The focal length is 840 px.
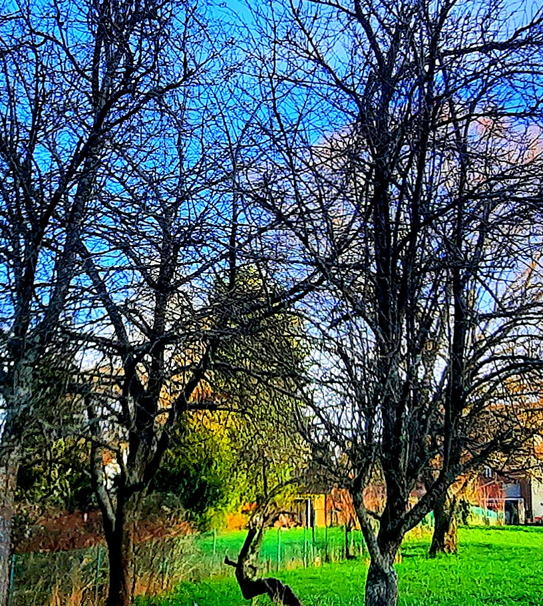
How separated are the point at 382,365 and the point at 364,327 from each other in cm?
64

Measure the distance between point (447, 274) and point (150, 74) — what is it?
3572mm

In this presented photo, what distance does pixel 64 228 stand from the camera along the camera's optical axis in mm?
7866

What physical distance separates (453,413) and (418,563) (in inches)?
784

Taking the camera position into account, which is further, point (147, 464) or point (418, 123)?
point (147, 464)

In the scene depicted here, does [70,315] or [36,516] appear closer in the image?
[70,315]

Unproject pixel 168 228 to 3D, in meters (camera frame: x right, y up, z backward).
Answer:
(-1.04, 0.75, -8.33)

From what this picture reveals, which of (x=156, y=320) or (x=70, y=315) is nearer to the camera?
(x=70, y=315)

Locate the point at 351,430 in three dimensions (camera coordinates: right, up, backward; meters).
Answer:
(0.62, -0.99, -6.65)

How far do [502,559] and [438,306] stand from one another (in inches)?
850

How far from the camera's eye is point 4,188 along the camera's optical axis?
8023 mm

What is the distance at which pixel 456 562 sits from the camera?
82.3 ft

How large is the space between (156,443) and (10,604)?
152 inches

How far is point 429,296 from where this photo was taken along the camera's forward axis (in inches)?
268

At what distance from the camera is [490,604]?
16.2 m

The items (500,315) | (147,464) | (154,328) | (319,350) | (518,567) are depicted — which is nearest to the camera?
(500,315)

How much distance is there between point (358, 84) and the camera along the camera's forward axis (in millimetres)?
7134

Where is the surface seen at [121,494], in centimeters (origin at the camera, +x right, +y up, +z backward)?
(-226, -287, -1264)

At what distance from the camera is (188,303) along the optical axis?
9.46 meters

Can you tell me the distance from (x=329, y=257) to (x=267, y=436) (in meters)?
4.46

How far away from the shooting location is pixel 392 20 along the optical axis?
7.08 metres

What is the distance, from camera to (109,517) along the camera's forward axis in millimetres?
12718

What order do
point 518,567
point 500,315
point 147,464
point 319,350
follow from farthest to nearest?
point 518,567 > point 147,464 > point 319,350 > point 500,315
